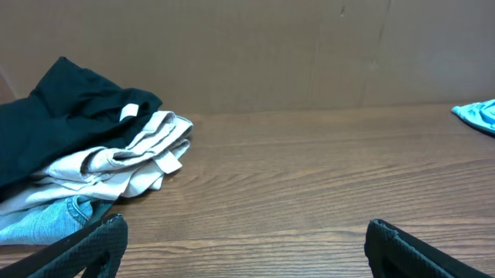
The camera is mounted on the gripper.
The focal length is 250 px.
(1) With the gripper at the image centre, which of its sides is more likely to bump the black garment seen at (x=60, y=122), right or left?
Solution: left
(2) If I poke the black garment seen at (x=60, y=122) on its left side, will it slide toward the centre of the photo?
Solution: yes
